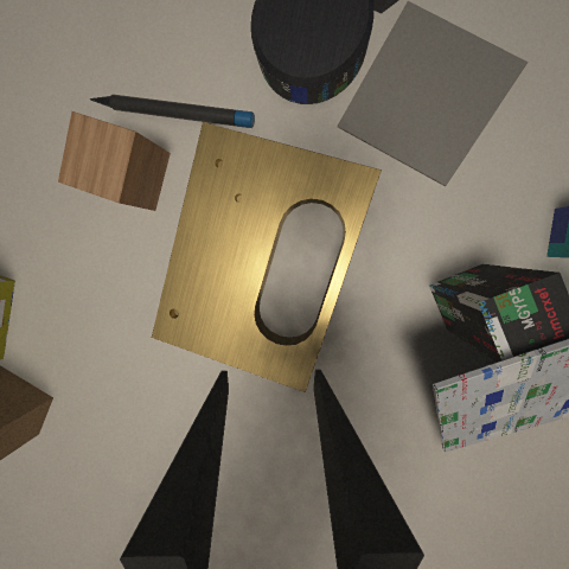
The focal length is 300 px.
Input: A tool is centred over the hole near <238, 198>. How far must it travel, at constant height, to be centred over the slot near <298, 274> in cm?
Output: 7.7 cm
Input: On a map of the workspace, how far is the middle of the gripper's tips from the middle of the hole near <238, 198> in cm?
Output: 11.2 cm
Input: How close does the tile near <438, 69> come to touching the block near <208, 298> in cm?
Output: 1.9 cm
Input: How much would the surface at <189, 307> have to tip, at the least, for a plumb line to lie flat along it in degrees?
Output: 90°
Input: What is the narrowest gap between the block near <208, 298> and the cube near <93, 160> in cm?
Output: 3.3 cm
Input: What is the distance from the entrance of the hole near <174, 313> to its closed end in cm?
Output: 1.0 cm
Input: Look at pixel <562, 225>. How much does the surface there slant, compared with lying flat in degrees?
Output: 90°
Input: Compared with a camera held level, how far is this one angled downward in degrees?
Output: 80°
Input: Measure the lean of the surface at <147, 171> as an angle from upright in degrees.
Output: 0°
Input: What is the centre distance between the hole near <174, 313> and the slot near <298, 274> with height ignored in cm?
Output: 11.3 cm
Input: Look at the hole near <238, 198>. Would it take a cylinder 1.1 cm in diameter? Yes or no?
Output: no
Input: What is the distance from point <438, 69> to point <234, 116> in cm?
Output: 15.8 cm
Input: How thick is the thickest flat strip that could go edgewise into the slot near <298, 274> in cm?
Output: 5.3 cm
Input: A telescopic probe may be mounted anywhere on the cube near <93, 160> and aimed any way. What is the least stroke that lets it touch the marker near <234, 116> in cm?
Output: 2.0 cm
